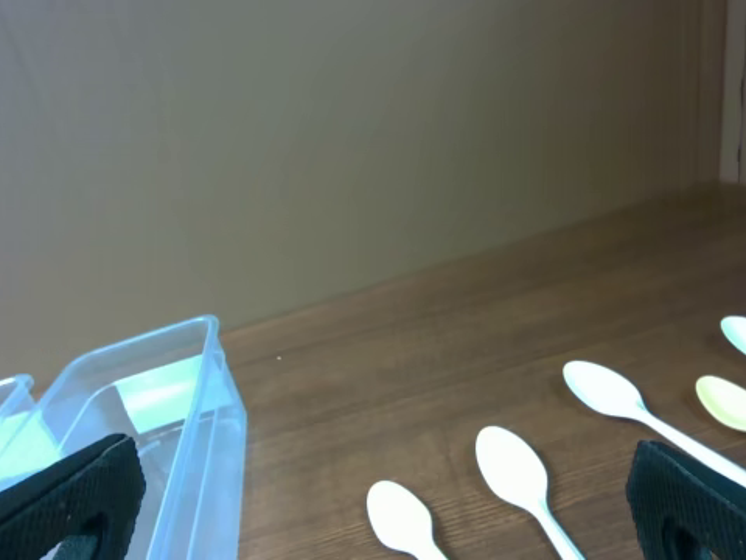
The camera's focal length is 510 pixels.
[request] how far left right up down to get on the white plastic spoon @ <397, 511>
[reply] 0.007 metres right; 0.189 metres down
[request] Do we move right or left to line up with the yellow spoon @ <735, 406>?
[reply] right
[request] Tell me how much farther the gripper must advance to line up with the yellow spoon @ <735, 406>.
[reply] 0.183 metres
[request] What depth does the camera see the white plastic spoon @ <397, 511> at?
[reply] 0.312 metres
